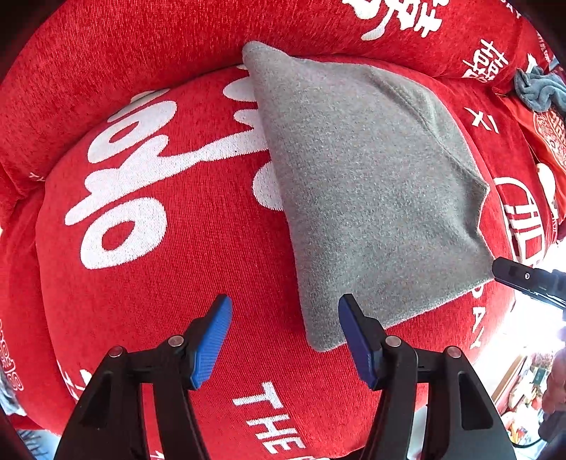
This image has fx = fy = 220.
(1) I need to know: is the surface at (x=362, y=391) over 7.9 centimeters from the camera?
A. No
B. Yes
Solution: B
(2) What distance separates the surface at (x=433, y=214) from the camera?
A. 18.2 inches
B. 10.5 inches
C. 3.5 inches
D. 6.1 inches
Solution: D
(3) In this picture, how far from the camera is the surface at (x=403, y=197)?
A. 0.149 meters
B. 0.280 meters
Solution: A
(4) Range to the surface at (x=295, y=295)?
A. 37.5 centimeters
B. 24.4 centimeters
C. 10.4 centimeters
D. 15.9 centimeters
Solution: D
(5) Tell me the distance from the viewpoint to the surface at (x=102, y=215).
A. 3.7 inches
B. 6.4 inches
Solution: B
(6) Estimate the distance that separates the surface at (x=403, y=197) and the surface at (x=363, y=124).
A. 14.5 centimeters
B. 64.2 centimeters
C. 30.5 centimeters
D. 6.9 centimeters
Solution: D
